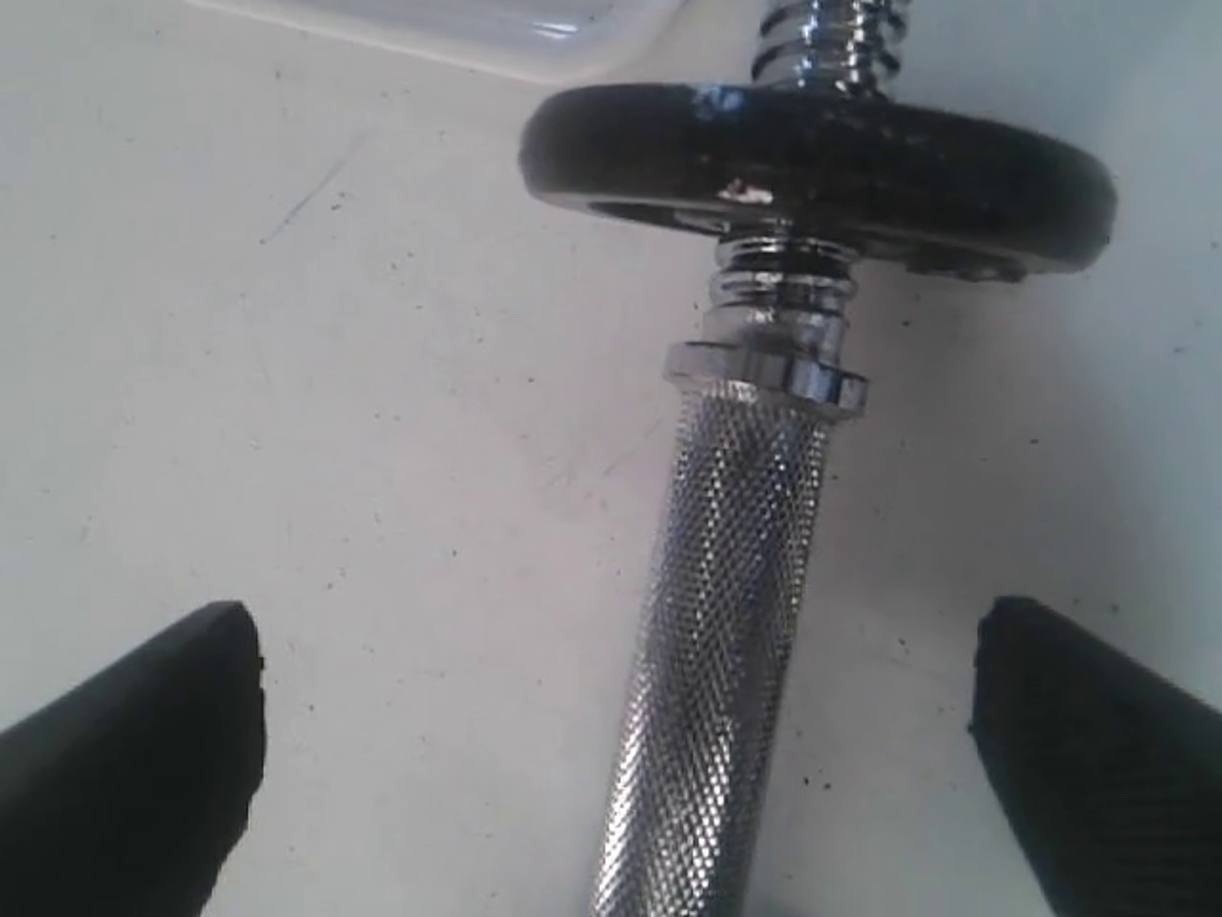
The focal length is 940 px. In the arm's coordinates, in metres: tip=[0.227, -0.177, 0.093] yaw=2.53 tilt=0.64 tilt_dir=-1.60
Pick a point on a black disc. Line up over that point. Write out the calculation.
Black disc: at (940, 191)
Going straight down, the gripper lands at: (677, 652)
Gap right in the picture ≈ 0.041 m
Gap up in the picture ≈ 0.055 m
Picture right, in the arm's axes = (cos(yaw), sin(yaw)) = (cos(2.53), sin(2.53)) = (-0.819, 0.574)
Picture up, in the arm's axes = (-sin(yaw), cos(yaw)) = (-0.574, -0.819)
Move = gap right × picture right + gap up × picture up = 0.041 × (-0.819, 0.574) + 0.055 × (-0.574, -0.819) = (-0.065, -0.022) m
Target = tip + move = (0.227, -0.177) + (-0.065, -0.022) = (0.162, -0.199) m
Distance to move = √((-0.065)² + (-0.022)²) = 0.069 m
Lined up to begin with (within 0.02 m)? 0.069 ≥ 0.02, so no
